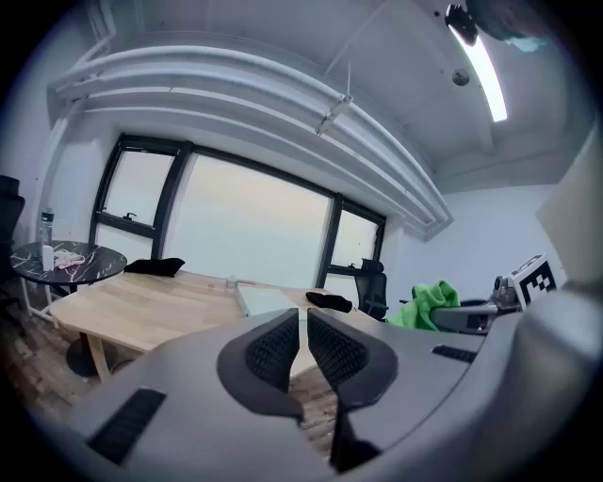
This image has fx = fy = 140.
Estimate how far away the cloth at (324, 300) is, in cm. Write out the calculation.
True size: about 29.9 cm
Edges: (306, 296), (352, 306)
Size in pixels = sqrt((352 - 306)^2 + (306 - 296)^2) = 47 px
Distance = focal length * true size / size in pixels = 140 * 29.9 / 47 = 89.1 cm
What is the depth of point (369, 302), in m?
1.11
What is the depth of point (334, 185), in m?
1.40
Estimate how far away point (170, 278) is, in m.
0.60
